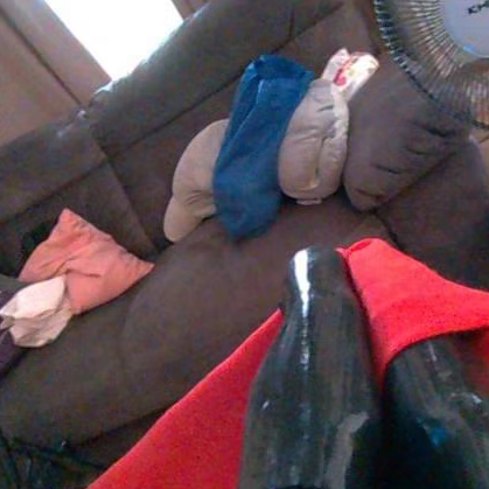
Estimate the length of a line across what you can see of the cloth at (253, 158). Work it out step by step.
Actual span ~ 42.8 cm
Endpoints: (233, 237), (281, 57)
Span in pixels = sqrt((281 - 233)**2 + (237 - 57)**2) = 186 px
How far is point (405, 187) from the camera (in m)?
0.898
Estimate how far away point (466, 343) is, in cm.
6.0
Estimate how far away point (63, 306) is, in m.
1.306
